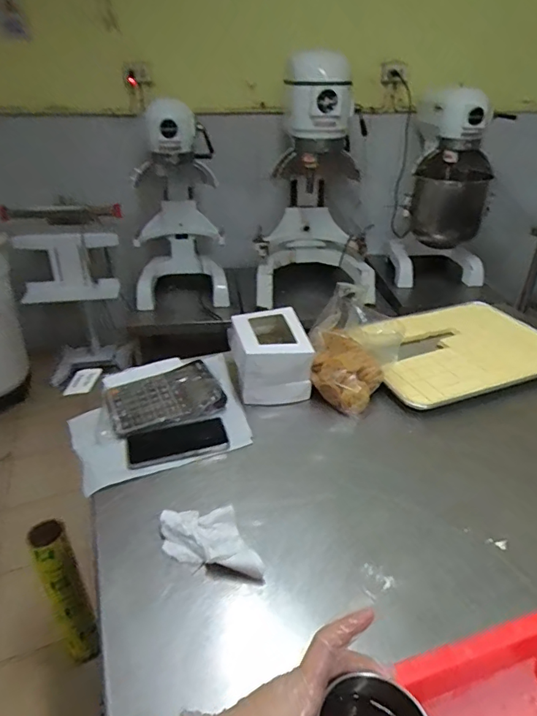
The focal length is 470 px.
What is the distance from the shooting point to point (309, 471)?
0.762 metres

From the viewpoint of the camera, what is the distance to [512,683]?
47.7 cm

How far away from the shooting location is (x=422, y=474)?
74.1 centimetres

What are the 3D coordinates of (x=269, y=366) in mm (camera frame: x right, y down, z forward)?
(2, 15, 874)

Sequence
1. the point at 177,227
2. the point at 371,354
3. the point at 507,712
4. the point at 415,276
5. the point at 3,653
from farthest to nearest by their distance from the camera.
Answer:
the point at 415,276 > the point at 177,227 > the point at 3,653 > the point at 371,354 > the point at 507,712

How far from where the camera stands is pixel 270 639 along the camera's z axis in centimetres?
52.9

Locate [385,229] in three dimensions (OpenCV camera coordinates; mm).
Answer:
(618, -679, 2482)

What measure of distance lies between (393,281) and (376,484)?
1781 millimetres

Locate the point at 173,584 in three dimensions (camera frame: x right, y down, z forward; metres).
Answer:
(-0.119, 0.284, 0.588)

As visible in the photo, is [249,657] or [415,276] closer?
[249,657]

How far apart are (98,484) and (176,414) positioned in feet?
0.590

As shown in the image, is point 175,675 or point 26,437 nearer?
point 175,675

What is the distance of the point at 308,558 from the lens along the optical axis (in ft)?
2.011

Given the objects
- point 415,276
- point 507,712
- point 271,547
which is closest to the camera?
point 507,712

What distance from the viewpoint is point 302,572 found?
1.951ft

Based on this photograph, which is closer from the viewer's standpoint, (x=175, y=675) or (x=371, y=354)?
(x=175, y=675)

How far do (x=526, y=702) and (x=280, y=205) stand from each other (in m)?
2.153

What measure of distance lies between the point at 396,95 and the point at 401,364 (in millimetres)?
2026

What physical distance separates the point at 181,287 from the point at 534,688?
216.0 centimetres

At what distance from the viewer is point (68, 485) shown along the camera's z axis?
1.907m

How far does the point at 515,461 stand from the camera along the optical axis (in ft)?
2.444

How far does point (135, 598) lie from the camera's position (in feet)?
1.879

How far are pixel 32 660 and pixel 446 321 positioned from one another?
147.6 cm
